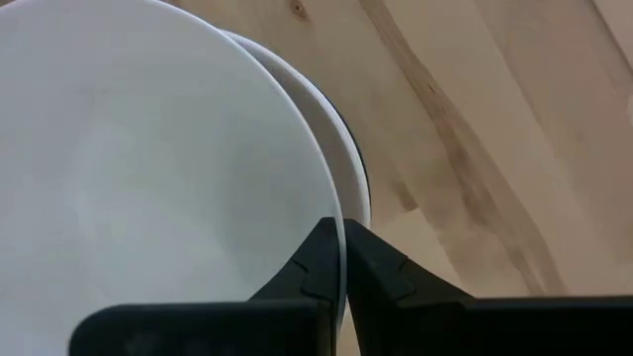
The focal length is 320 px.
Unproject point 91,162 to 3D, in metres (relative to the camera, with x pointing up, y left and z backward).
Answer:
(0.006, 0.091, -0.130)

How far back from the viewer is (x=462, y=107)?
0.678 feet

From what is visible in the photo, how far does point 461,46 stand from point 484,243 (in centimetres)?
13.1

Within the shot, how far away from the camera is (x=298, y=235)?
0.12 meters

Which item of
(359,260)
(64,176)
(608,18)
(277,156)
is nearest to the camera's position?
(359,260)

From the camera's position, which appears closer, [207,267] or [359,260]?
[359,260]

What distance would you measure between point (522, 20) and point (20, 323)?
0.968 feet

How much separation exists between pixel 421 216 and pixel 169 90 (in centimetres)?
17.6

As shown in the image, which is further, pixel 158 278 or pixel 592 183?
pixel 592 183

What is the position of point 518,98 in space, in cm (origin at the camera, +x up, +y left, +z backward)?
(4.9, -12.7, -20.0)

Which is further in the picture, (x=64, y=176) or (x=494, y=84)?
(x=494, y=84)

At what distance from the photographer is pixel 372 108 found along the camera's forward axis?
216 mm

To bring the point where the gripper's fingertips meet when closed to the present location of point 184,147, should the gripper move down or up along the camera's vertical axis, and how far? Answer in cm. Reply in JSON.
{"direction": "up", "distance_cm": 2.9}

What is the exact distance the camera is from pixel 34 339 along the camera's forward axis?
0.13 meters

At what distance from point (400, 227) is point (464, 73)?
4.32 inches

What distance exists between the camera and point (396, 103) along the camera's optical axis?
8.39 inches

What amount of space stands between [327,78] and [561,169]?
161 millimetres

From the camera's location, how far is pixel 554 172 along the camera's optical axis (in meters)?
0.20

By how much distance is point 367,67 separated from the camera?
21.2 centimetres

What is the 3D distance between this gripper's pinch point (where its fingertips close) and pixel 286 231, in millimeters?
23

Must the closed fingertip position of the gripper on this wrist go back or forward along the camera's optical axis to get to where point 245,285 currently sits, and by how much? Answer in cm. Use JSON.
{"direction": "forward", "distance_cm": 1.9}

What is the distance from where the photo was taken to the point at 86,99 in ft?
0.39

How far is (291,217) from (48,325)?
11.2 centimetres

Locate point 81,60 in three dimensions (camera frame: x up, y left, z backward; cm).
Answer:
(4.1, 8.3, -11.3)

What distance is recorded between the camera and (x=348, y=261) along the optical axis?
0.09 meters

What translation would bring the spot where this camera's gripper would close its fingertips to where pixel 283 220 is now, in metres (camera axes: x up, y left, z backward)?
(0.003, 0.022, -0.008)

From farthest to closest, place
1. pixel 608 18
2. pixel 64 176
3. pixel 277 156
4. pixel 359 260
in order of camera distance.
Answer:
pixel 608 18
pixel 64 176
pixel 277 156
pixel 359 260
